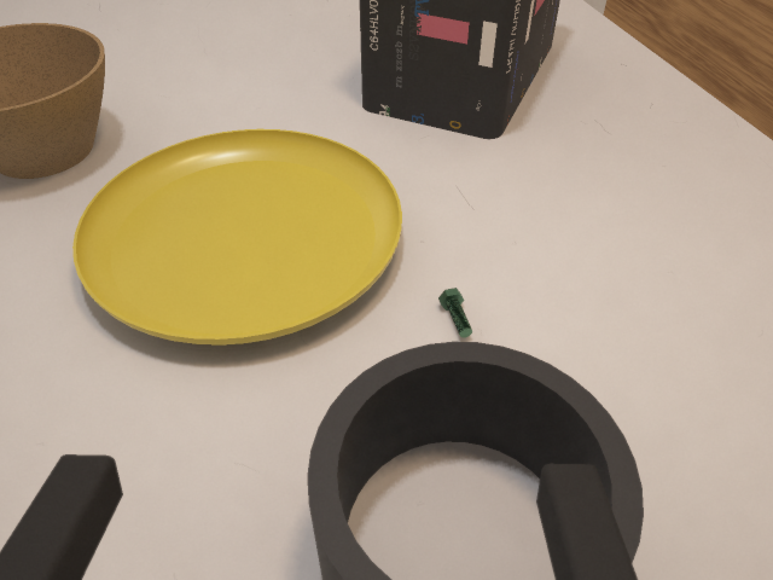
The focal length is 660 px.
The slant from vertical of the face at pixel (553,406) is 0°.
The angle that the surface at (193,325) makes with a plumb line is 88°.
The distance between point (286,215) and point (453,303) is 10 cm.
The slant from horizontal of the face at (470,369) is 90°.
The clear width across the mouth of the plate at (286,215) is 15 cm.
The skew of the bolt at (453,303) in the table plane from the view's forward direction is 14°.
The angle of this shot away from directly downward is 44°.
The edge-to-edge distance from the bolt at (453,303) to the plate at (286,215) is 3 cm.
